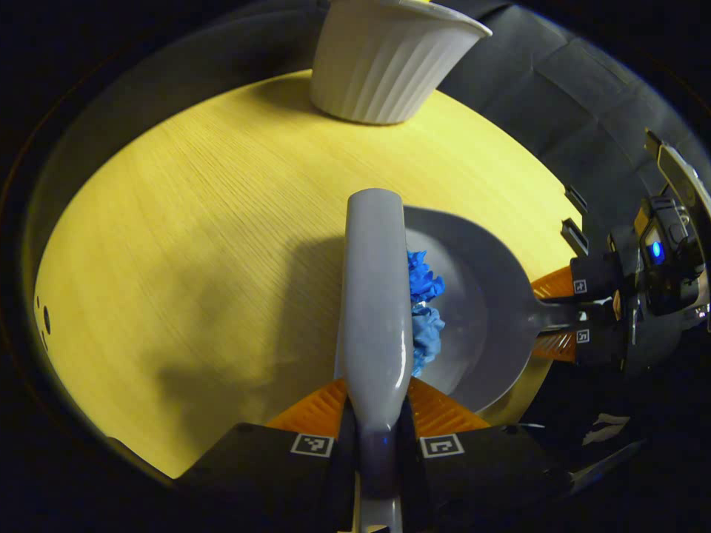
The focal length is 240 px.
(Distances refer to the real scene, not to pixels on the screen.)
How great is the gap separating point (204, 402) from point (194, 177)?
0.279 metres

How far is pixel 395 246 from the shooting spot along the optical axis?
125 mm

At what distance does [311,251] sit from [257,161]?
6.28 inches

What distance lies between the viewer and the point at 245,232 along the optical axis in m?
0.211

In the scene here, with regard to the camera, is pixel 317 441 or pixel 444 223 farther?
pixel 444 223

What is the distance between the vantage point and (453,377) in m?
0.184

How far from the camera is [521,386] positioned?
18.4cm

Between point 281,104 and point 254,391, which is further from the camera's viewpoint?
point 281,104

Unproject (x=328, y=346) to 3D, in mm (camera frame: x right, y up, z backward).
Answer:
(-23, -74, -184)

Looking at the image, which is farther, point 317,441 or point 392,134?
point 392,134

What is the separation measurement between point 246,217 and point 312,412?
0.675ft

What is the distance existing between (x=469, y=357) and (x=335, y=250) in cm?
17.3

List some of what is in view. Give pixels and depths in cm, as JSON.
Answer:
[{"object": "broom", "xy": [375, 296], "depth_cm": 11.2}]

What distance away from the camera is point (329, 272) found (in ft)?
0.678

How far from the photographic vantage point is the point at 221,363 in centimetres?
15.9

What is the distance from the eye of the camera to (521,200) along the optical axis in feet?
0.888

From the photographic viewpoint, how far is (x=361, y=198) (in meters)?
0.139

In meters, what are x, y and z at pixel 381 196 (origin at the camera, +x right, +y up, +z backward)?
(0.015, 0.049, -0.138)
